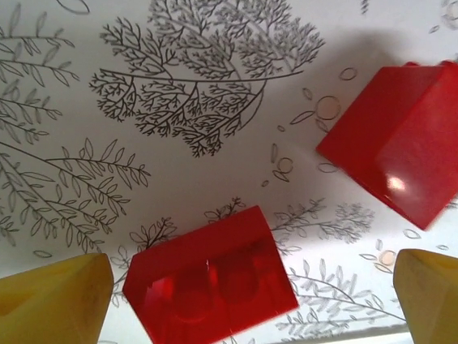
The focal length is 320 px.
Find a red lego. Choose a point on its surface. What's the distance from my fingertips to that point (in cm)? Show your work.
Where the fingertips would meet: at (252, 265), depth ≈ 9.4 cm
Red lego: at (212, 282), depth ≈ 10.0 cm
Forward = object depth - fingertip depth = 10.0 - 9.4 = 0.6 cm
Right of the fingertips ≈ -1.3 cm
Down from the fingertips ≈ 0.8 cm
Total distance = √(forward² + right² + down²) = √(0.6² + (-1.3)² + 0.8²) = 1.6 cm
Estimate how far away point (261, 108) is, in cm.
11.0
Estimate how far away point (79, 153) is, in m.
0.104
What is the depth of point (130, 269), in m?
0.102
